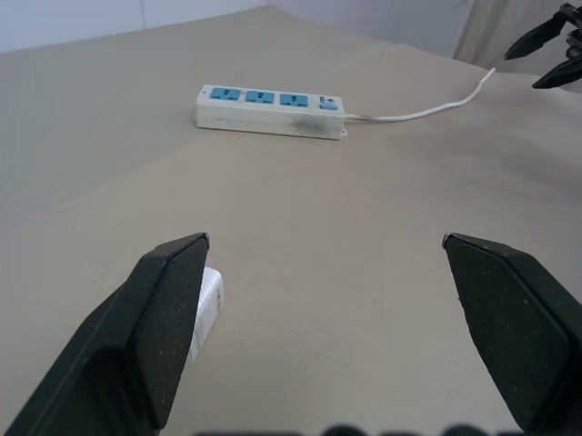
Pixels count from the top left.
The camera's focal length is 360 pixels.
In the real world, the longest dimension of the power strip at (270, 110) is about 16.8 centimetres.
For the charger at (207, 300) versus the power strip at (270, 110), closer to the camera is the charger.
